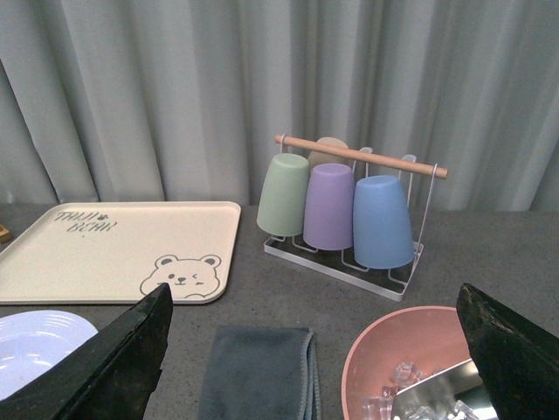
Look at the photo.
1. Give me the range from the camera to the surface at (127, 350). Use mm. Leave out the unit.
75
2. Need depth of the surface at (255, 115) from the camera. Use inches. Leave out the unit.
25.6
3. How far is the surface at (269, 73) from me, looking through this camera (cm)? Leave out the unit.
60.0
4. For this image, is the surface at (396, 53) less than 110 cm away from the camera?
Yes.
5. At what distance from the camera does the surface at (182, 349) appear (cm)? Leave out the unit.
41.9
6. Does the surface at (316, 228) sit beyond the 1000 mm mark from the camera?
No.
